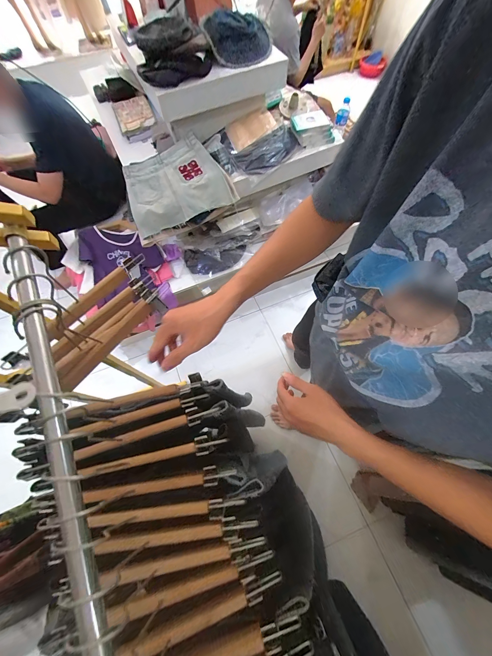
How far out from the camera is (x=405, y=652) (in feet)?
3.128

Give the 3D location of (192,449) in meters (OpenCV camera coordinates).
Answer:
(-0.078, 0.177, 0.376)

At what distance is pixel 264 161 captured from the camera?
1.130m

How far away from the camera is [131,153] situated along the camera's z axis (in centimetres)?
128.7

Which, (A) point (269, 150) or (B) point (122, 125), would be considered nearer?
(A) point (269, 150)

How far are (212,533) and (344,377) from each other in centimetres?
32.3

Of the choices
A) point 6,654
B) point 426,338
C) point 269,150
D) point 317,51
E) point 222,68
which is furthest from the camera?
point 317,51

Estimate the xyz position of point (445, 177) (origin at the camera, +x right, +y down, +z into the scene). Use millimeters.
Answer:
(170, -128, 218)

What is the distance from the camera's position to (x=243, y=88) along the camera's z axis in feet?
3.338

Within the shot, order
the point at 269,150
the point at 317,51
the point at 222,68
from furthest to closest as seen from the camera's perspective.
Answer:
the point at 317,51 → the point at 269,150 → the point at 222,68

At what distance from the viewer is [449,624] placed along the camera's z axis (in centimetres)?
100.1

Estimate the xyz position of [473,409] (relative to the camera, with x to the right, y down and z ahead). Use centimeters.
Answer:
(22.4, 8.0, 25.2)

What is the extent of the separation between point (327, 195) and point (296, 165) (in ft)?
3.497

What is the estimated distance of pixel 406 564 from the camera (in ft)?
3.641

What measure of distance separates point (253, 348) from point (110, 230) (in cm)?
99.2

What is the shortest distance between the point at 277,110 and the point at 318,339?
4.006ft

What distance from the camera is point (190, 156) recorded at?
43.55 inches

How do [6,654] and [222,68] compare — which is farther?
[222,68]

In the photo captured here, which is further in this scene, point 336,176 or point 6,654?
point 6,654

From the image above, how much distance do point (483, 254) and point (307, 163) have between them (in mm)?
1272

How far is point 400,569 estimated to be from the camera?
110.0 cm

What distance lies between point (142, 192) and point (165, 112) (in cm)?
30.0

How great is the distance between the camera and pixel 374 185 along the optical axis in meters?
0.290
